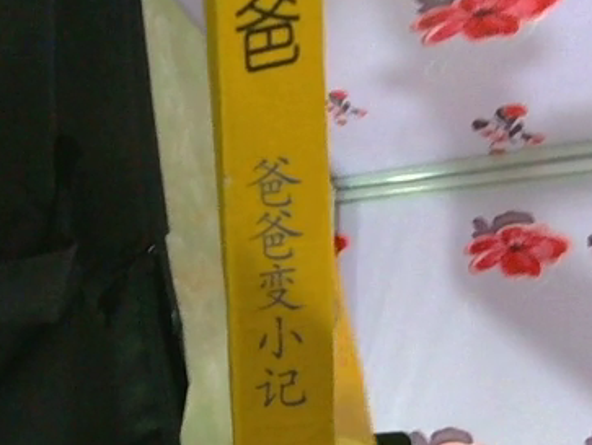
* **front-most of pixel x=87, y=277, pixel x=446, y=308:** pixel x=87, y=277
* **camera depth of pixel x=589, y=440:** 688 millimetres
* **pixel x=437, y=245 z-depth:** 830 millimetres
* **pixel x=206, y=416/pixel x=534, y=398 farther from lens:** pixel x=534, y=398
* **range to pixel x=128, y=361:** 319 millimetres
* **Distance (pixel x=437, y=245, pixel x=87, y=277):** 610 millimetres
